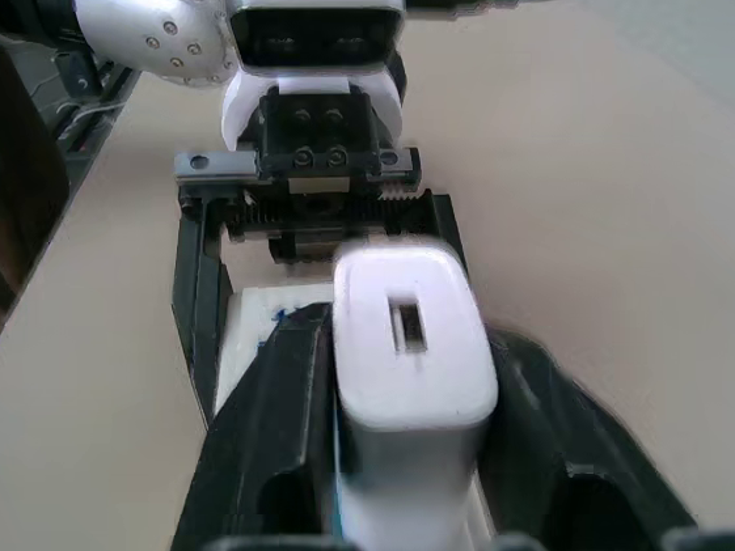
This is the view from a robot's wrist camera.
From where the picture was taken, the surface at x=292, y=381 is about 7 centimeters away.
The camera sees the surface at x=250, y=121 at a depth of 17 centimeters.
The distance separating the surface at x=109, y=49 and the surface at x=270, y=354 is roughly 22 centimeters.
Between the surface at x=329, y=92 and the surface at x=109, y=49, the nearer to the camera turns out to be the surface at x=329, y=92.
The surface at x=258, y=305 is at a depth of 14 centimeters.
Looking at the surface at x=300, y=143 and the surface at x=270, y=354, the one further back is the surface at x=300, y=143.
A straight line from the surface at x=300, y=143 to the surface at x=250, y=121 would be 3 centimeters long.
